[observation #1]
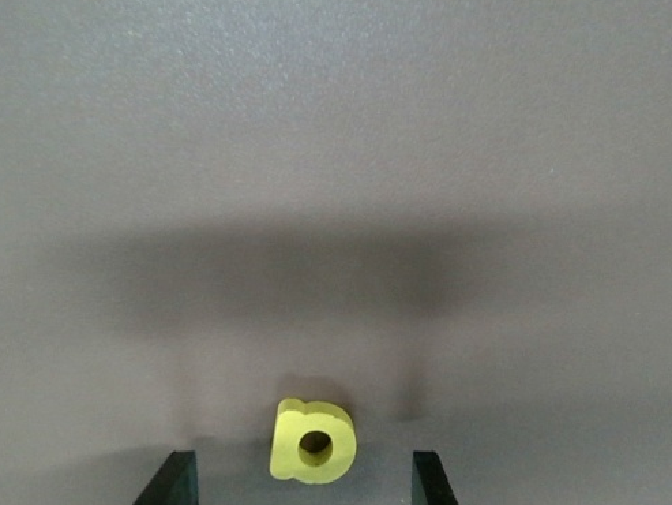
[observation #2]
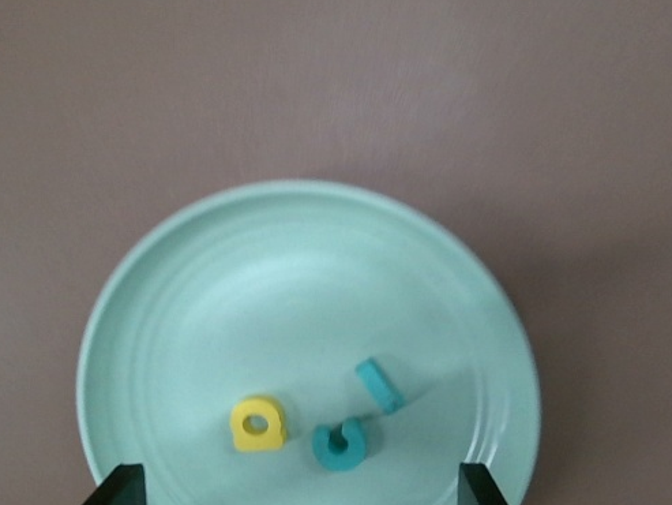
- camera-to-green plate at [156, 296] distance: 0.24 m
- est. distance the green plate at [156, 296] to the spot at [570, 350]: 0.19 m
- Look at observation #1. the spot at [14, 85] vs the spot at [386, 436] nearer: The spot at [14, 85]
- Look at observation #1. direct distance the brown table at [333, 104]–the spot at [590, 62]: 0.07 m
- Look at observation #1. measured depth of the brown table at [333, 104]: 0.14 m
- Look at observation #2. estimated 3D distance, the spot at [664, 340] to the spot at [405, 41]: 0.17 m
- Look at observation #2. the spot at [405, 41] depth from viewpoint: 0.23 m
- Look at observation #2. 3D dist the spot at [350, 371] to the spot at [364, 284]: 0.04 m
